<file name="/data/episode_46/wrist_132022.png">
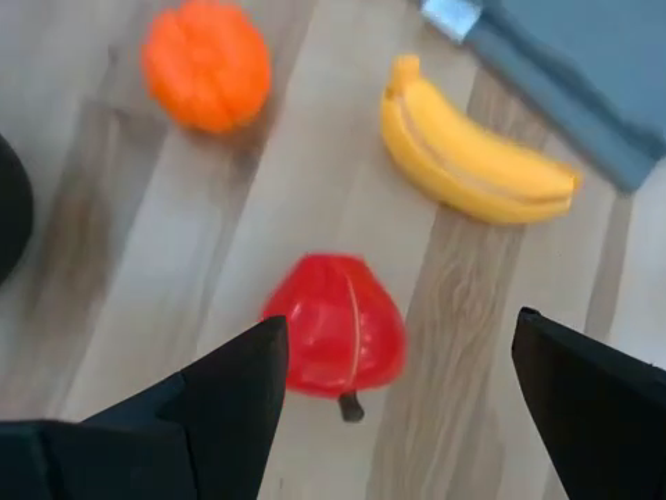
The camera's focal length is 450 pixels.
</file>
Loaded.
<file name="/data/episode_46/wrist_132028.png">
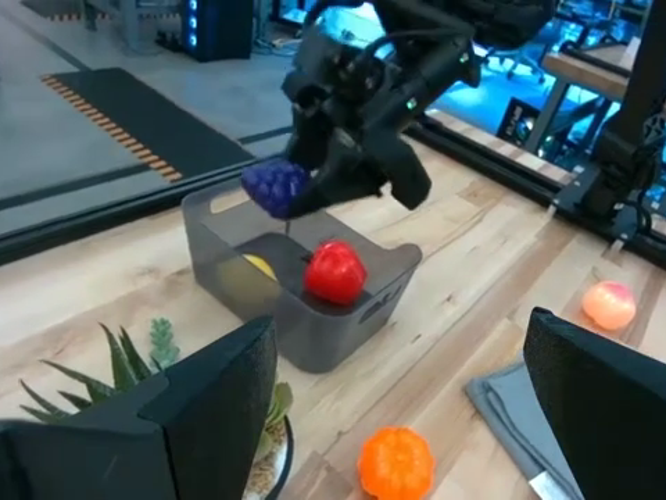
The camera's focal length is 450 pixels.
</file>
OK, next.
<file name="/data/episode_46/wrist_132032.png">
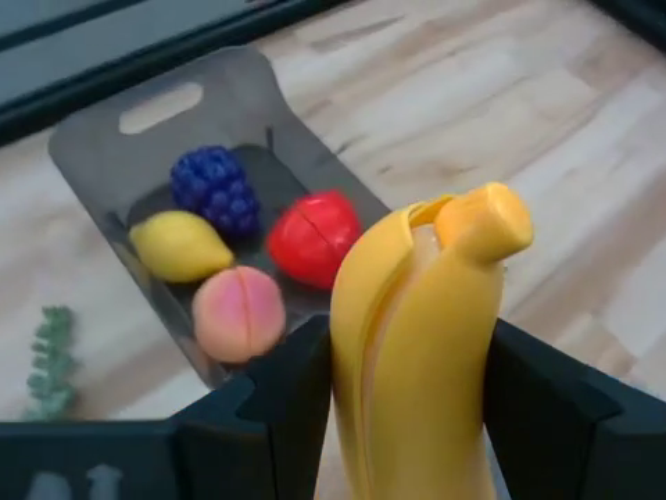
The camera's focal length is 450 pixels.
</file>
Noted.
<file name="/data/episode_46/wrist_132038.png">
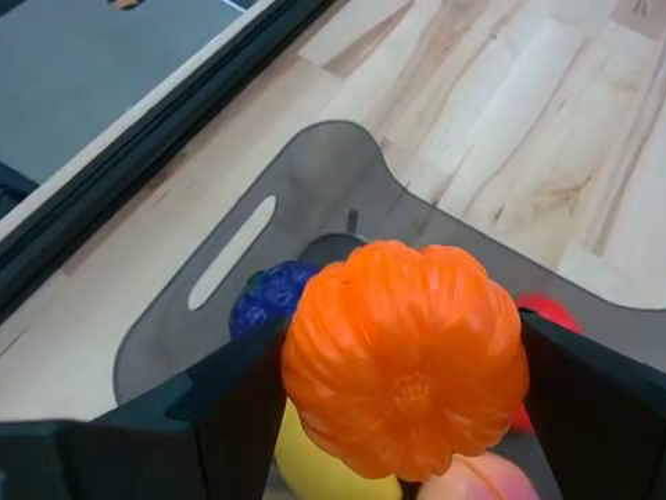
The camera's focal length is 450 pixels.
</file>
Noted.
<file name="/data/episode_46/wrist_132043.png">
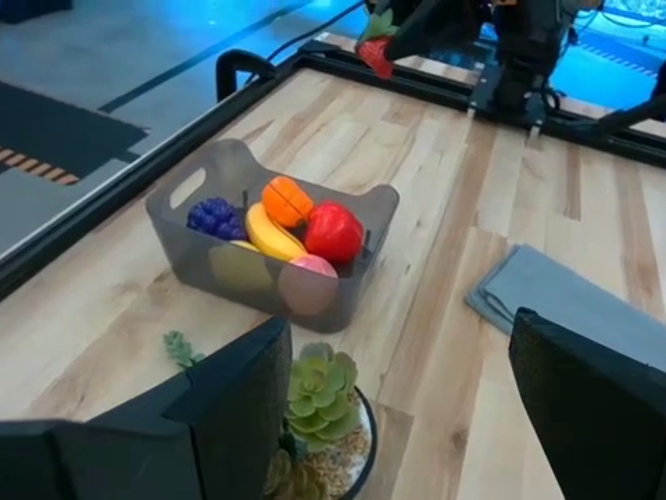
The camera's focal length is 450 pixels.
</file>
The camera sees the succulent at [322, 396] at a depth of 273 mm.
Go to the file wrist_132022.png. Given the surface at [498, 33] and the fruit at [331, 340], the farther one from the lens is the surface at [498, 33].
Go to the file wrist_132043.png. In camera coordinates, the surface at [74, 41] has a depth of 2968 mm.
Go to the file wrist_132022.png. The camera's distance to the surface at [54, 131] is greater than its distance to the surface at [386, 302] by 34 mm.
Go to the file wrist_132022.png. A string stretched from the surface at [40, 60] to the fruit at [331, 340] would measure 182 mm.
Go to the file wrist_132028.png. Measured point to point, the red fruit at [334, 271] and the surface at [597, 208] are 467 mm apart.
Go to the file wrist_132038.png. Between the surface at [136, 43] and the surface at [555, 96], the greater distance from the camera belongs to the surface at [136, 43].
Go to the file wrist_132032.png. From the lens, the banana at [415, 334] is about 80 mm away.
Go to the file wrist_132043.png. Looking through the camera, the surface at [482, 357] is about 395 mm away.
